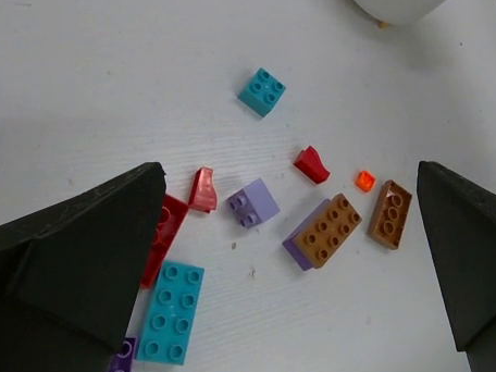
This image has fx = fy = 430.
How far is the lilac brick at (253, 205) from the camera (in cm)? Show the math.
Physical size ≈ 3.0 cm
Opposite edges: (243, 188), (263, 221)
Size in pixels = √((263 − 243)² + (221 − 188)²) = 39 px
Distance from the camera = focal length × physical size / size in pixels = 430 × 3.0 / 39 = 33.1 cm
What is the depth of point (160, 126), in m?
0.353
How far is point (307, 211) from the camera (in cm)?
39.3
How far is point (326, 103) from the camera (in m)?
0.451
